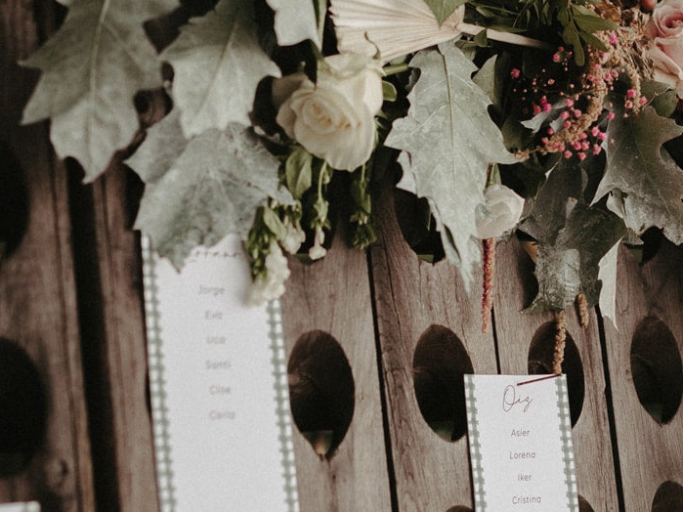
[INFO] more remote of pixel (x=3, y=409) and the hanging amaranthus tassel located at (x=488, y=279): the hanging amaranthus tassel located at (x=488, y=279)
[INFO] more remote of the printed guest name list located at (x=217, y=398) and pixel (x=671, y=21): pixel (x=671, y=21)
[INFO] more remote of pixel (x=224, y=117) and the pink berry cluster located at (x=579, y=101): the pink berry cluster located at (x=579, y=101)
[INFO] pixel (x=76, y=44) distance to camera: 38 in
